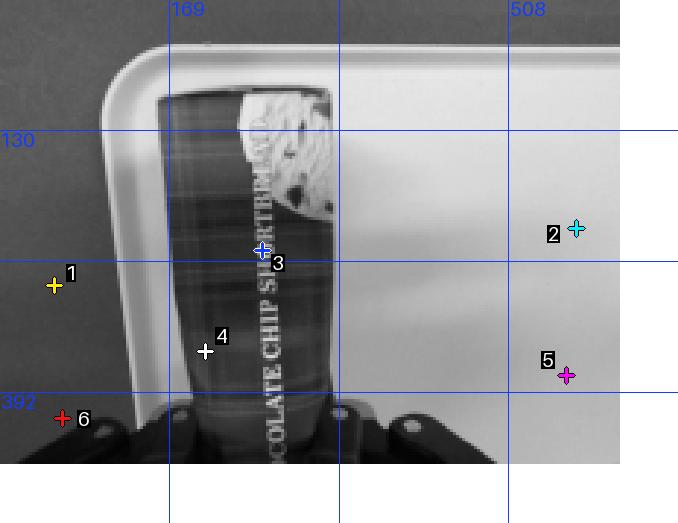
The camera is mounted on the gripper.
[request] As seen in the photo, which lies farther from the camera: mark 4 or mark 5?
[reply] mark 5
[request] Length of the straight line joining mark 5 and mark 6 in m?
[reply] 0.285
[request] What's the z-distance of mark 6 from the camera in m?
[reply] 0.207
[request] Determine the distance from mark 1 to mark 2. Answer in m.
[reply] 0.280
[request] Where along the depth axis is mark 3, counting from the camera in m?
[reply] 0.094
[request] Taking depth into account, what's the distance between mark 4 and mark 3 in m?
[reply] 0.028
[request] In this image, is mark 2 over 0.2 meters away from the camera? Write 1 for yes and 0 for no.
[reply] 1
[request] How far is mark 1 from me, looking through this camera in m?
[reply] 0.197
